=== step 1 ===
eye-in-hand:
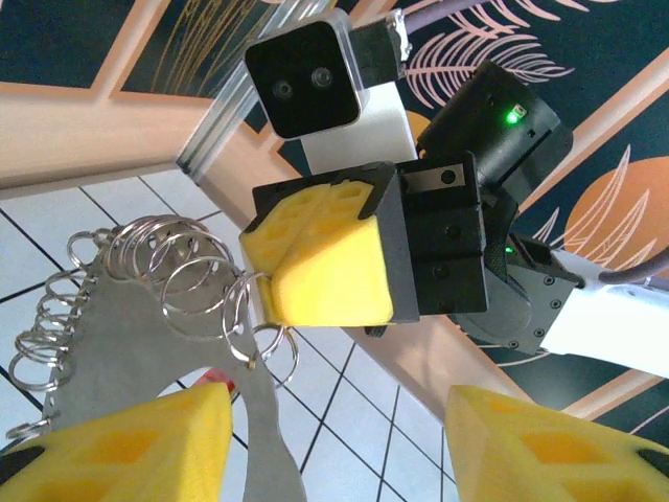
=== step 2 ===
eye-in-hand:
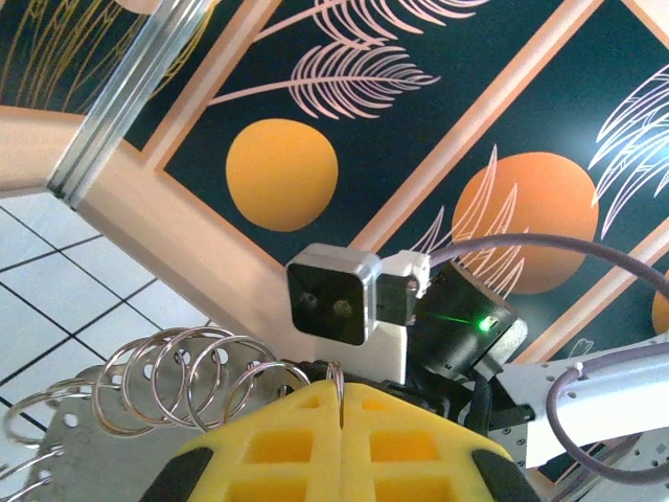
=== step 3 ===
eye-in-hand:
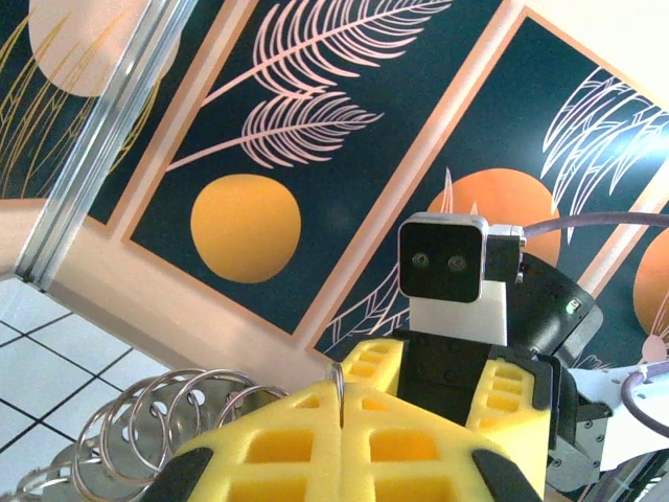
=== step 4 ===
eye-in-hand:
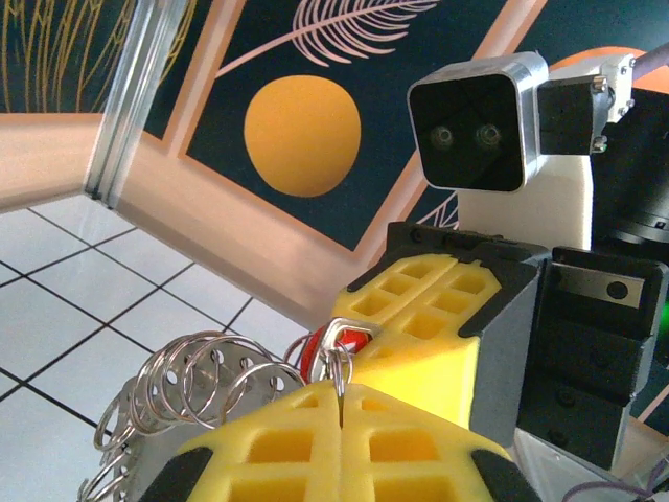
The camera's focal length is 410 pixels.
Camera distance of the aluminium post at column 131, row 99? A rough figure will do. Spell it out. twenty-four inches
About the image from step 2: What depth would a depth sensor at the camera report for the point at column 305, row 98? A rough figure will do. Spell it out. twenty-five inches
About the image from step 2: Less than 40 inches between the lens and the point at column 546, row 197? yes
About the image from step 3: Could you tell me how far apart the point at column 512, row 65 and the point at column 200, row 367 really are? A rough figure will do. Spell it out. twenty-seven inches
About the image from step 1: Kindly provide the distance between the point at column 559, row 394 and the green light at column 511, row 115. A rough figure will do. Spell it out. twenty-five inches
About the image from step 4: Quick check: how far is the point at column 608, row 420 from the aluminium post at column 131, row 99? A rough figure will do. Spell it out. twenty-seven inches
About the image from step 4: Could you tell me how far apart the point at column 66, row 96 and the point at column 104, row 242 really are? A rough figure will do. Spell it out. eight inches
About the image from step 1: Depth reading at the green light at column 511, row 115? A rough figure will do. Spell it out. nine inches
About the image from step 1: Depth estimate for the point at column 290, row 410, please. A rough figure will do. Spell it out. eighteen inches
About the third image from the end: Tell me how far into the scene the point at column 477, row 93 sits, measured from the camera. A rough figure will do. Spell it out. twenty-four inches
